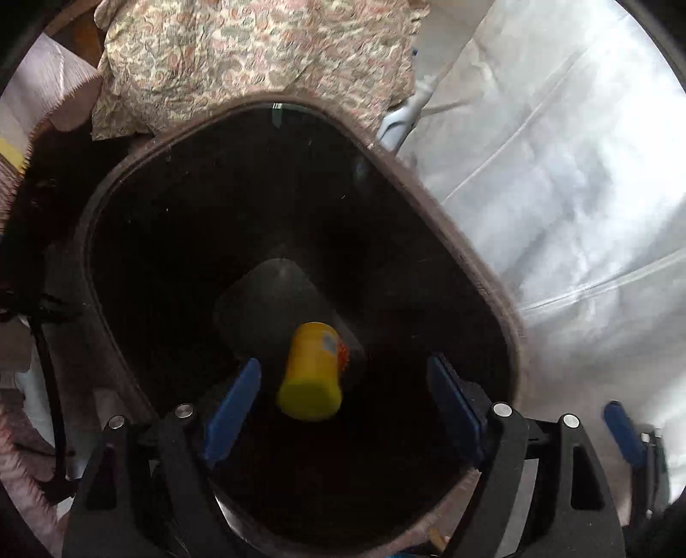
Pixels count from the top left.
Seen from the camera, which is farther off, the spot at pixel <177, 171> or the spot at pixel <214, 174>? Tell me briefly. Farther: the spot at pixel <214, 174>
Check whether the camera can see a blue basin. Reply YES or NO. NO
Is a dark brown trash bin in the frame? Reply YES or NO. YES
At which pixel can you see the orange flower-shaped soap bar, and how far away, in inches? I can't see the orange flower-shaped soap bar here.
